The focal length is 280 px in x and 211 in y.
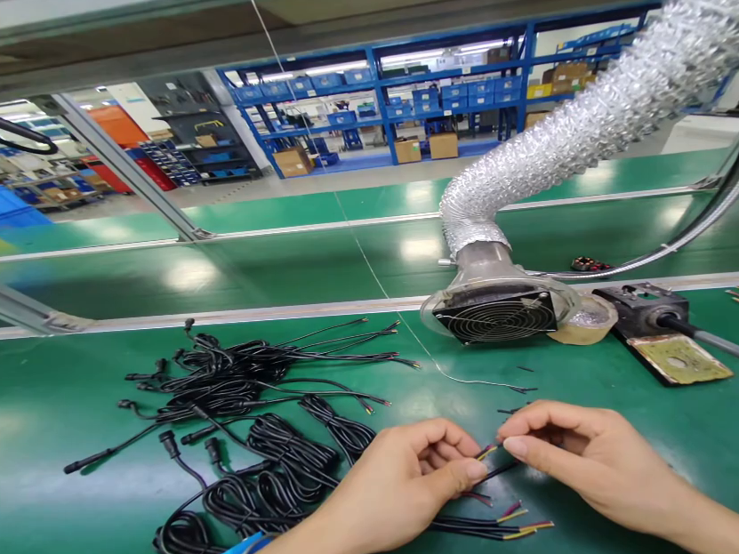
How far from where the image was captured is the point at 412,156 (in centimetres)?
414.6

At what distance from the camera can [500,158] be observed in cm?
28.7

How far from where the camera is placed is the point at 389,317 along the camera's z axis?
46.6cm

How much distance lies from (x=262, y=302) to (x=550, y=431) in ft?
3.025

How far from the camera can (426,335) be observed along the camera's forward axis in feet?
1.364

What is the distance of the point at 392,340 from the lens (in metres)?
0.409

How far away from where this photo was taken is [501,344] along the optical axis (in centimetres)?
35.8

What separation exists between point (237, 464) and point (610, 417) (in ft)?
1.228

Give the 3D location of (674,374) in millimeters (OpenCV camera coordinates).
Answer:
(329, 142, 249)

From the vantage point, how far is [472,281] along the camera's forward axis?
0.262 metres

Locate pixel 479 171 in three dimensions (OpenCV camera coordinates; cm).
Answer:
(13.0, -16.6, 31.4)

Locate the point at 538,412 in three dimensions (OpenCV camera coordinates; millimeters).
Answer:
(125, 134, 188)

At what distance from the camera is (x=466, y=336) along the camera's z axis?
0.331 metres

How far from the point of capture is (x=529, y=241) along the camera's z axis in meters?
0.622
